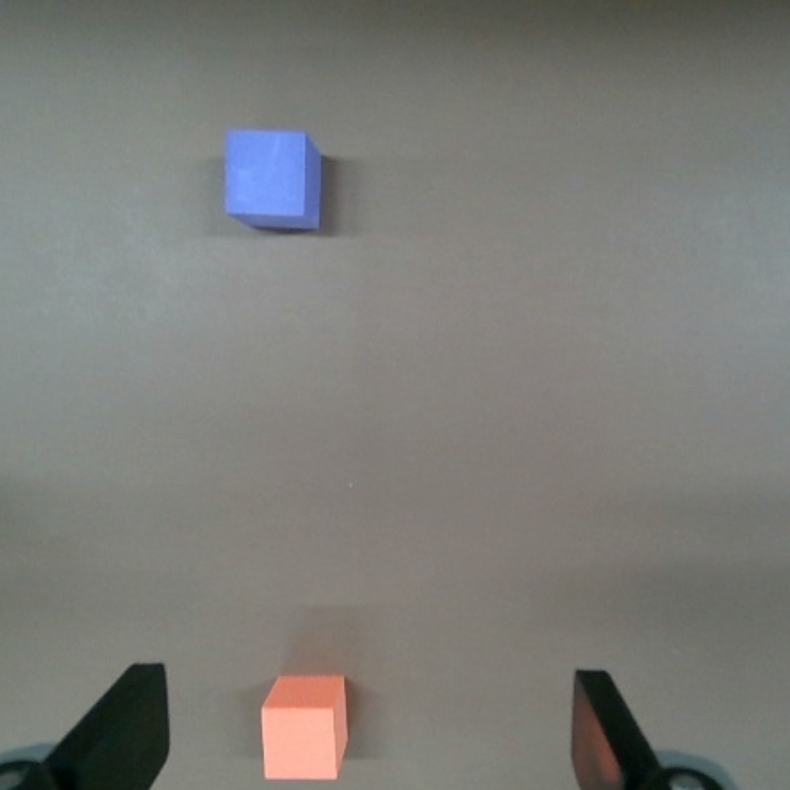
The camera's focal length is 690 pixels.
* **lateral move to align with the blue block (millimeters):** 97 to the left
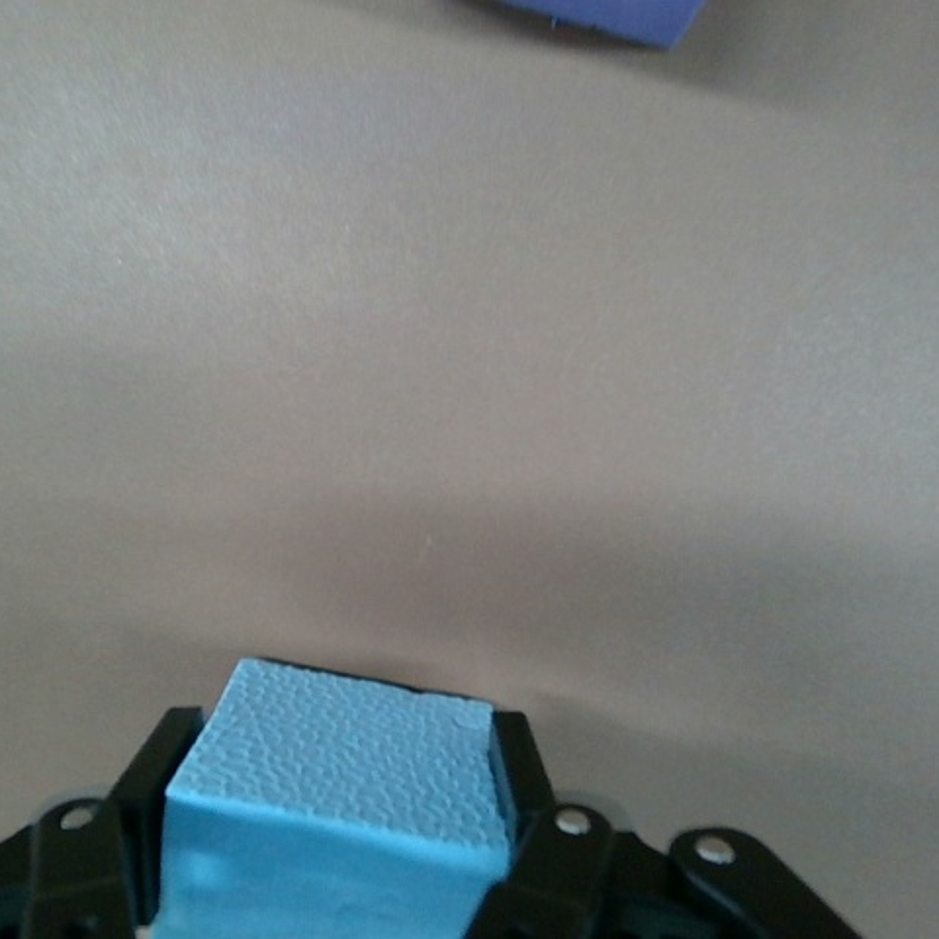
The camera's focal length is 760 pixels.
* **lateral move to align with the blue block near (331,806) (millimeters):** 1 to the left
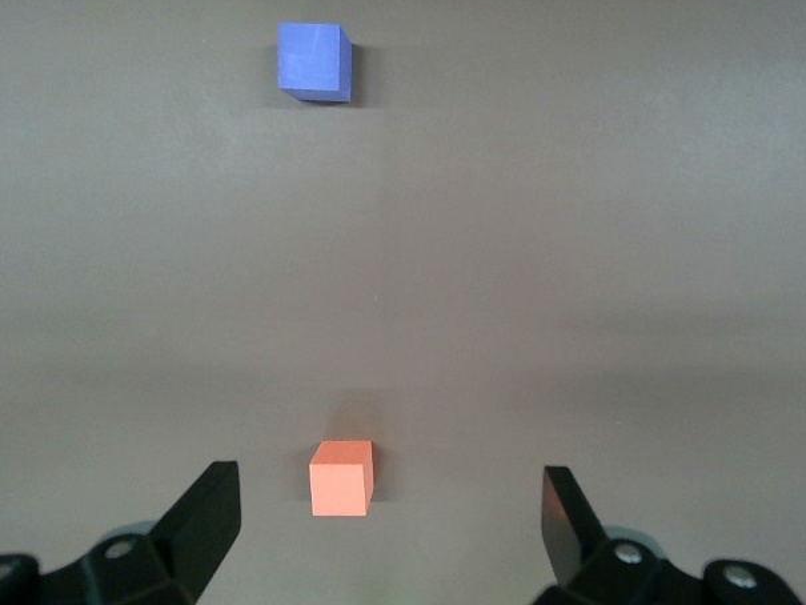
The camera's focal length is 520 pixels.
* **lateral move to align with the blue block (millimeters):** 96 to the left
